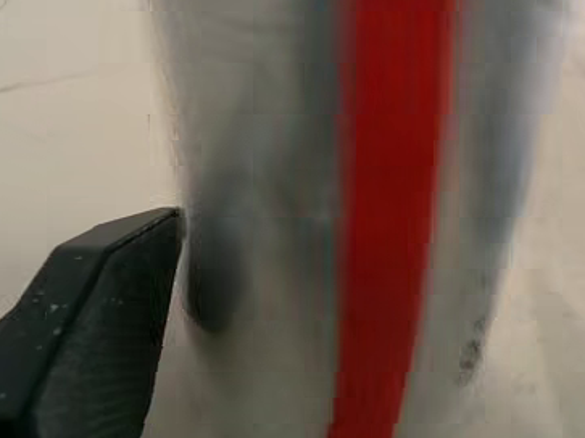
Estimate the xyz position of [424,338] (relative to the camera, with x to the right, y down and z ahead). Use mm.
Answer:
(17, 15, 79)

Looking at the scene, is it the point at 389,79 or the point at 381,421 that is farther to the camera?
the point at 381,421

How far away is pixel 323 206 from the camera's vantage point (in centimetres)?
6.8

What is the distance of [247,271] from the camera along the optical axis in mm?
80

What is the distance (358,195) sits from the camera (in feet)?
0.22

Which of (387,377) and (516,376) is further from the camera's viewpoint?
(516,376)

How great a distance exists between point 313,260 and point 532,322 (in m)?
0.07

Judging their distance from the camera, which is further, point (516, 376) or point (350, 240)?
point (516, 376)

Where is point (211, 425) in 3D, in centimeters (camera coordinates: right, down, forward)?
(-1.3, 3.3, 10.4)

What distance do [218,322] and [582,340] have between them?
76 millimetres

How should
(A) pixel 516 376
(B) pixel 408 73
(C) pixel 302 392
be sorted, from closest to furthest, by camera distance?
1. (B) pixel 408 73
2. (C) pixel 302 392
3. (A) pixel 516 376

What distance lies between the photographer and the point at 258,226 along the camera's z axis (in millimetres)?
74

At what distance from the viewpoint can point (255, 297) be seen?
0.08 metres

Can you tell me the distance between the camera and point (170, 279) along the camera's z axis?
0.291 ft

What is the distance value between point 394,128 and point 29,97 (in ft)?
0.55

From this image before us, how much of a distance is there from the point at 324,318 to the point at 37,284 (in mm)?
32

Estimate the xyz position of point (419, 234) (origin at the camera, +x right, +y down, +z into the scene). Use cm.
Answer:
(1.4, 0.2, 7.0)

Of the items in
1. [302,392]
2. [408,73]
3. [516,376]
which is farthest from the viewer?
[516,376]

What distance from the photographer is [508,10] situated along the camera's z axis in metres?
0.06

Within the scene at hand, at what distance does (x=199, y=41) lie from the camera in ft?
0.22

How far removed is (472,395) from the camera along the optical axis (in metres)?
0.11

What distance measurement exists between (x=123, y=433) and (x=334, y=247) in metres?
0.03
